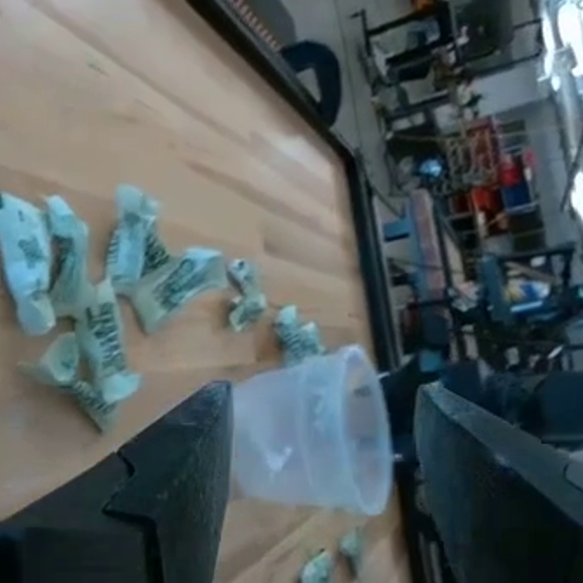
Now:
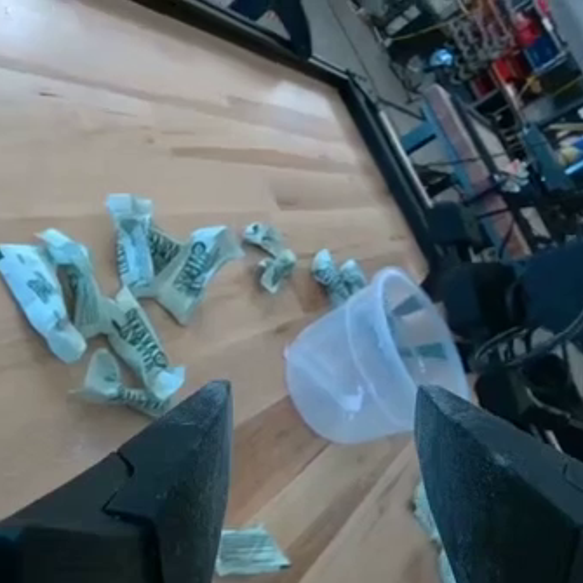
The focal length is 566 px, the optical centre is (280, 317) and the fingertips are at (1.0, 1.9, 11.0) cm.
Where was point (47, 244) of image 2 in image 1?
[50, 210]
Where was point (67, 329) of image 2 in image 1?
[41, 301]
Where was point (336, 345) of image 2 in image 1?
[281, 401]
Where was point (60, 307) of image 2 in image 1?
[43, 276]
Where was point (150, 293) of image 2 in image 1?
[128, 292]
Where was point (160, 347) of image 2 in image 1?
[123, 348]
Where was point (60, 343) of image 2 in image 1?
[30, 313]
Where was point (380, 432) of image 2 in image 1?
[293, 498]
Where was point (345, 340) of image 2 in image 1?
[294, 399]
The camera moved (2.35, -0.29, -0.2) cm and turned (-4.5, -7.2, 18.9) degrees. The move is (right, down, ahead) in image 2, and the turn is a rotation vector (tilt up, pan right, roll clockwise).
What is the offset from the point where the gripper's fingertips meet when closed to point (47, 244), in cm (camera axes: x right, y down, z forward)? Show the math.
Match in image 1: (50, 210)
Lens distortion: small
Corrected for the turn = (50, 210) rotated by (4.5, 7.2, -18.9) degrees = (98, 237)
Parallax in x = 98 - 47 = 51 px
Pixels from centre = 98 - 280 = -182 px
Depth = (focal length · move right - pixels from centre · move ahead) / parallax = (566 · 2.35 - (-182) · (-0.2)) / 51 = (1330.1 - 36.4) / 51 = 1293.7 / 51 = 25.4 cm
Right of the camera = (x - centre x) · depth / focal length = (47 - 280) · 25.4 / 566 = -10.5 cm
Down from the camera = (y - centre y) · depth / focal length = (244 - 317) · 25.4 / 566 = -3.3 cm
From the fingertips = (right, down, depth) - fingertips = (-10.5, -3.3, 25.4) - (1.0, 1.9, 11.0) = (-11.5, -5.2, 14.4) cm
Between the fingers? no
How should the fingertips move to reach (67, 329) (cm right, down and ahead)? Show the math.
Match in image 1: (41, 301)
Lens distortion: small
Corrected for the turn = (41, 301) rotated by (4.5, 7.2, -18.9) degrees = (120, 323)
Parallax in x = 120 - 67 = 53 px
Pixels from centre = 120 - 280 = -160 px
Depth = (focal length · move right - pixels from centre · move ahead) / parallax = (566 · 2.35 - (-160) · (-0.2)) / 53 = (1330.1 - 32) / 53 = 1298.1 / 53 = 24.5 cm
Right of the camera = (x - centre x) · depth / focal length = (67 - 280) · 24.5 / 566 = -9.2 cm
Down from the camera = (y - centre y) · depth / focal length = (329 - 317) · 24.5 / 566 = 0.5 cm
From the fingertips = (right, down, depth) - fingertips = (-9.2, 0.5, 24.5) - (1.0, 1.9, 11.0) = (-10.2, -1.4, 13.5) cm
Between the fingers? no
